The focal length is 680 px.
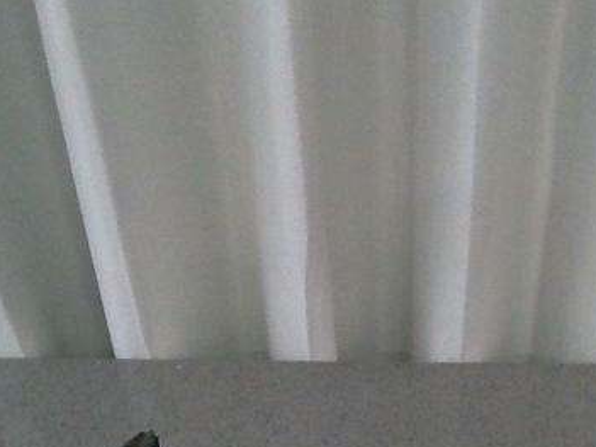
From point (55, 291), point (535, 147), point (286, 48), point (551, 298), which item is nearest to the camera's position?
point (286, 48)

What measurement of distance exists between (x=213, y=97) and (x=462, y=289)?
0.27 metres

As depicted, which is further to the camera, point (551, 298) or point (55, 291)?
point (55, 291)

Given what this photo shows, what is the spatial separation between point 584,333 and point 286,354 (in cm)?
29.3

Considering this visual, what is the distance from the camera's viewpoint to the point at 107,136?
1.875 ft

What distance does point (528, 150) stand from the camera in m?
0.57

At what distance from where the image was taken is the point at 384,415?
55.5 cm

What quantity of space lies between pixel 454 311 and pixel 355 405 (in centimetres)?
12.5

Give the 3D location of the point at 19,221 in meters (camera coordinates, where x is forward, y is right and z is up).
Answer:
(0.649, -0.251, -0.001)

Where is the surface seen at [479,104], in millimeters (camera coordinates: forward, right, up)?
(520, 140, 91)

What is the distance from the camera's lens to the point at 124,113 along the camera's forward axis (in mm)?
574

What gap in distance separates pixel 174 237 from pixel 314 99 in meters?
0.19

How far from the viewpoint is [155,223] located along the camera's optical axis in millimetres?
619

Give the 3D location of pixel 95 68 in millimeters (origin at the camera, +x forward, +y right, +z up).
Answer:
(551, -151, 115)

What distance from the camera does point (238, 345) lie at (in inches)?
27.90

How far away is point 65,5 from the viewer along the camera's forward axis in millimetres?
524

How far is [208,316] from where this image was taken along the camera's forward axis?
68.3 centimetres

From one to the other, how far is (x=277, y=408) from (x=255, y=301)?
13.1 cm

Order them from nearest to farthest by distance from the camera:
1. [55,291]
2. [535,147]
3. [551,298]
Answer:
[535,147] < [551,298] < [55,291]

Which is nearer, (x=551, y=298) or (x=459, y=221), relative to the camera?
(x=459, y=221)

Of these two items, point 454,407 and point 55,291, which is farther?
point 55,291

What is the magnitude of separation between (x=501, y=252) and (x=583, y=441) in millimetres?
181

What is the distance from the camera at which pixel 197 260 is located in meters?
0.66
